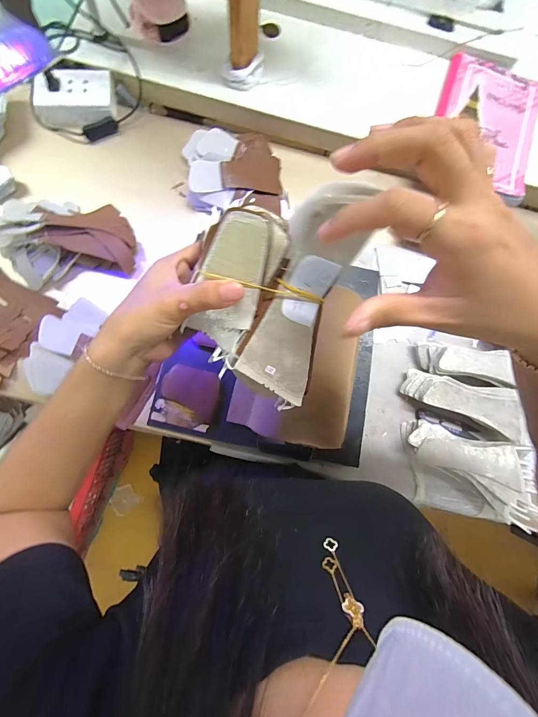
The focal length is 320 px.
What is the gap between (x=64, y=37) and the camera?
50.7 centimetres

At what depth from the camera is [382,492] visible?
29.9 cm

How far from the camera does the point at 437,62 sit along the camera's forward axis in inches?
22.47

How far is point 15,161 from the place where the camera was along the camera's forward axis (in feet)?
1.669

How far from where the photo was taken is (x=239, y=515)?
0.241 m

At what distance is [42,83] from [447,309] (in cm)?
69.6

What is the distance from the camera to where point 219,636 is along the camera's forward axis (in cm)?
16.9

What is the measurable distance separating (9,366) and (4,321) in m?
0.069

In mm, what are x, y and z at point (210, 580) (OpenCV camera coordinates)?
(-36, 134, 192)

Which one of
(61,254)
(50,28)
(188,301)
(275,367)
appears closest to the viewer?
(188,301)

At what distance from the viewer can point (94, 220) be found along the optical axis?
18.74 inches

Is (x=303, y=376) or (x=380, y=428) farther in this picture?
(x=380, y=428)

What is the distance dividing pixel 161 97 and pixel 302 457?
0.633m

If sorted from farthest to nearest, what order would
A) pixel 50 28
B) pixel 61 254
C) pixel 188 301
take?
pixel 50 28 > pixel 61 254 > pixel 188 301

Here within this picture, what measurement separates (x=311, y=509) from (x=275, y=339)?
0.465ft

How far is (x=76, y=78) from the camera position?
0.504 m

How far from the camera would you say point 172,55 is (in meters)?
0.534

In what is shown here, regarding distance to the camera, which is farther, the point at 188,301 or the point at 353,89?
the point at 353,89

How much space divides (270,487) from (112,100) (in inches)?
25.93

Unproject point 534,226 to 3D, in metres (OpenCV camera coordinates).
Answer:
(0.468, -0.234, 0.579)

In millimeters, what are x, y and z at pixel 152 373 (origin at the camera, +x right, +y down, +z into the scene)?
(-178, 24, 475)

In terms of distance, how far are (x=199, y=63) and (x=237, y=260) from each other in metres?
0.562

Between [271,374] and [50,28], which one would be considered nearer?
[271,374]
